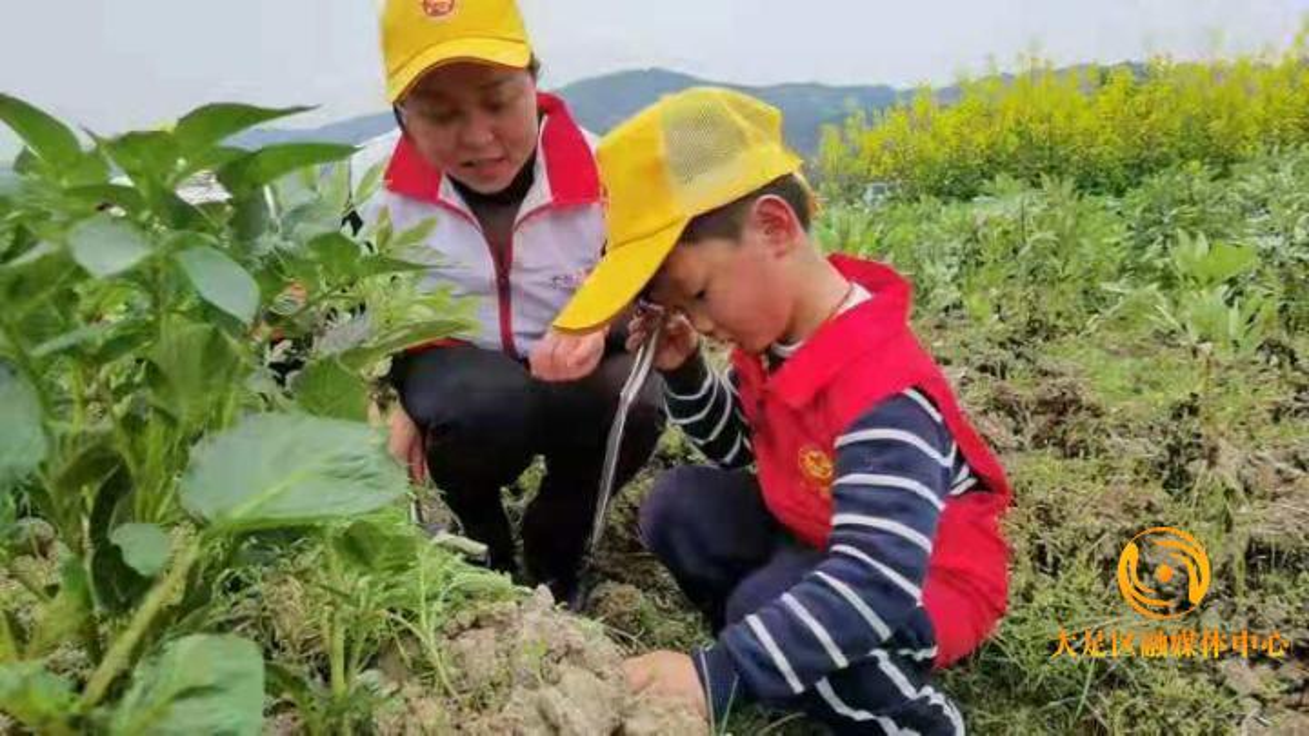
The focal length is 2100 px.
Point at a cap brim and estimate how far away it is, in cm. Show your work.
Pixel: (459, 55)
Opposite edges: (388, 77), (526, 44)
Apparent size = sqrt((526 - 388)^2 + (77 - 44)^2) = 142 px
Actual size: about 15.4 cm
Distance = focal length * actual size / apparent size = 2100 * 15.4 / 142 = 227.7 cm
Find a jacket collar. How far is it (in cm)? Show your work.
Pixel: (551, 166)
Opposite edges: (386, 180), (593, 157)
Apparent size = sqrt((593 - 386)^2 + (180 - 157)^2) = 208 px
Actual size: about 24.9 cm
Distance = focal length * actual size / apparent size = 2100 * 24.9 / 208 = 251.4 cm
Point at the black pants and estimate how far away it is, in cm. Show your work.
Pixel: (515, 433)
Opposite edges: (395, 368), (617, 487)
Apparent size = sqrt((617 - 395)^2 + (487 - 368)^2) = 252 px
Actual size: about 29.8 cm
Distance = focal length * actual size / apparent size = 2100 * 29.8 / 252 = 248.3 cm
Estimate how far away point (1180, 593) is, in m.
2.348
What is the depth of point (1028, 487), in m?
2.613
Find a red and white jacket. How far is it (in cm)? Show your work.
Pixel: (535, 231)
Opposite edges: (351, 169), (595, 264)
Apparent size = sqrt((595 - 351)^2 + (264 - 169)^2) = 262 px
Actual size: about 31.3 cm
Distance = focal length * actual size / apparent size = 2100 * 31.3 / 262 = 250.9 cm
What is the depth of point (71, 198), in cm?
147.0
